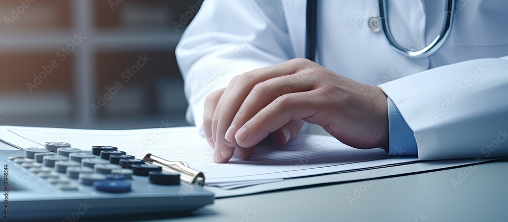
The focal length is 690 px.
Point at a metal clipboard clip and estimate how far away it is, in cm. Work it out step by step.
Location: (177, 169)
Edge pixels: (145, 156), (204, 180)
Apparent size = √((204 − 145)² + (180 − 156)²) = 64 px
Real size ≈ 4.6 cm
Depth = focal length × real size ÷ apparent size = 690 × 4.6 ÷ 64 = 49.6 cm
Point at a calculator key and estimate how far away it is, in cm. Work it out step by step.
Location: (112, 186)
Edge pixels: (93, 185), (130, 186)
Apparent size = √((130 − 93)² + (186 − 185)²) = 37 px
Real size ≈ 2.2 cm
Depth = focal length × real size ÷ apparent size = 690 × 2.2 ÷ 37 = 41.0 cm
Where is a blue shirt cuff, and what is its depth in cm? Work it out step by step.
Location: (400, 133)
Edge pixels: (388, 97), (406, 155)
Apparent size = √((406 − 388)² + (155 − 97)²) = 61 px
Real size ≈ 5.4 cm
Depth = focal length × real size ÷ apparent size = 690 × 5.4 ÷ 61 = 61.1 cm
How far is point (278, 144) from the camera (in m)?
0.685
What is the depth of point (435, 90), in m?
0.615
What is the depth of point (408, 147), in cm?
61.7
